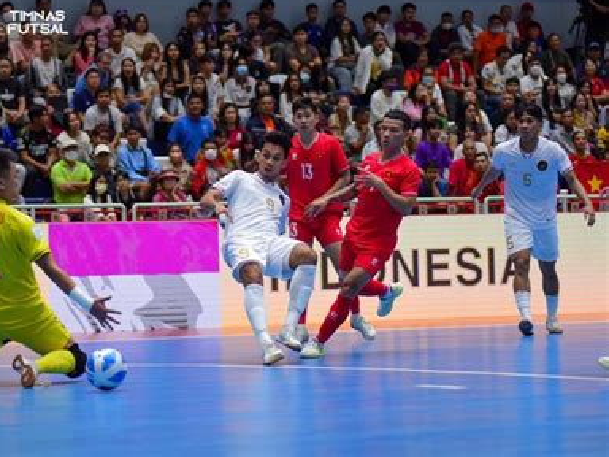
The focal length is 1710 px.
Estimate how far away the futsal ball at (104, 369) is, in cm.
1228.9
